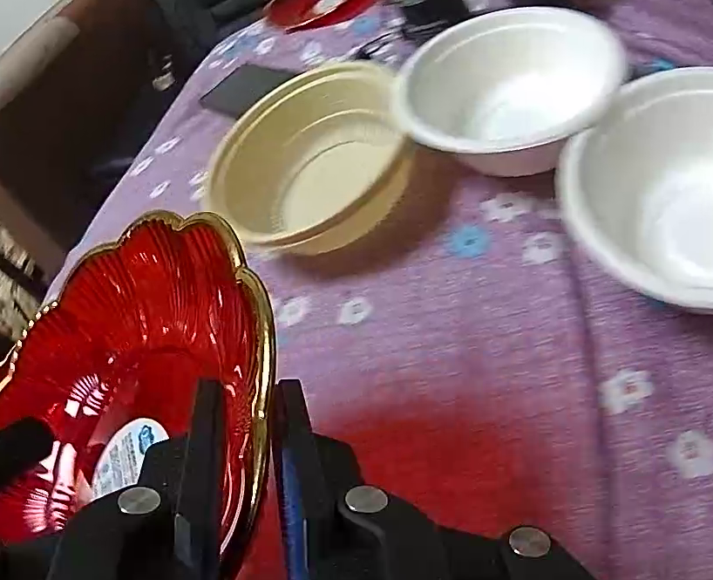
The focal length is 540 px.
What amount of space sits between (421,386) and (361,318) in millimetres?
57

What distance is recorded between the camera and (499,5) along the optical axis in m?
0.377

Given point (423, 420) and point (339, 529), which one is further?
point (423, 420)

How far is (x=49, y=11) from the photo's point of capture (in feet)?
5.698

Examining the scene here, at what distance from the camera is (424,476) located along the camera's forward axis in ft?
0.686

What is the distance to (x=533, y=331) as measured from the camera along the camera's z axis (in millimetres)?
227

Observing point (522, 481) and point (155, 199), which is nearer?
point (522, 481)

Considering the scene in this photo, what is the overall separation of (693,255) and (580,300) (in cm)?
5.9

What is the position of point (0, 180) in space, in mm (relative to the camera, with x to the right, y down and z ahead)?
(-901, -276, 1129)

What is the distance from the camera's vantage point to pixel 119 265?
0.182 metres

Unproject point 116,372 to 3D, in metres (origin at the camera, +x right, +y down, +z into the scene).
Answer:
(-0.089, 0.033, 0.186)

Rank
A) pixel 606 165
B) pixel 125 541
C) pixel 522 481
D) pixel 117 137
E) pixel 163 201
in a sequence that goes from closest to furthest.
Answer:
pixel 125 541 → pixel 522 481 → pixel 606 165 → pixel 163 201 → pixel 117 137

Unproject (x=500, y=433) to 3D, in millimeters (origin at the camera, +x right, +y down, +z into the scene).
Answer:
(60, 57, 206)

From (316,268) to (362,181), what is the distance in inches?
2.70

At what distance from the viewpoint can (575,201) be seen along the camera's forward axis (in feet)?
0.663

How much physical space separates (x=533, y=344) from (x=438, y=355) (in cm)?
4.4

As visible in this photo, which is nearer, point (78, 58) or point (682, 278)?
point (682, 278)

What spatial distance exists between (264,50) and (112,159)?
927mm

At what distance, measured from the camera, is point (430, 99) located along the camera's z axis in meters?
0.303

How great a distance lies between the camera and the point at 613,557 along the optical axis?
0.155 metres

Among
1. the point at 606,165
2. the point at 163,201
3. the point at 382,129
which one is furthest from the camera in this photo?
the point at 163,201

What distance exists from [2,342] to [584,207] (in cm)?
89.6

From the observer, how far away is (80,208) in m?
1.368
